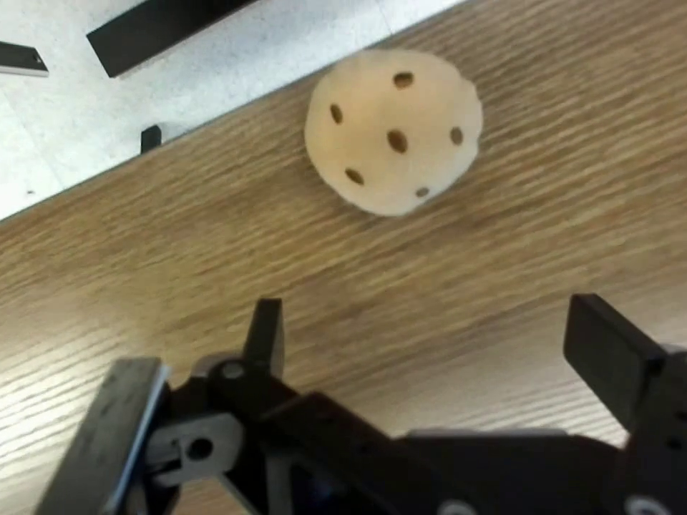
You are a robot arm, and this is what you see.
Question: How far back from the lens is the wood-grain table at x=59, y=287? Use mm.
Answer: ~221 mm.

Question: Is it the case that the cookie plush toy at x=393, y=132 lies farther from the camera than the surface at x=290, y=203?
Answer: No.

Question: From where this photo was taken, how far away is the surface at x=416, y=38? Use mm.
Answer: ~183 mm.

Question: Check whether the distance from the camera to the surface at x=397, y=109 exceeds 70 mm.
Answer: Yes.

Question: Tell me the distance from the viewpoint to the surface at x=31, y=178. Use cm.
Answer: ~98 cm.

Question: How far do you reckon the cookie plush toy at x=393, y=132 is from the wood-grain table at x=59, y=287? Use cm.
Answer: ~15 cm.

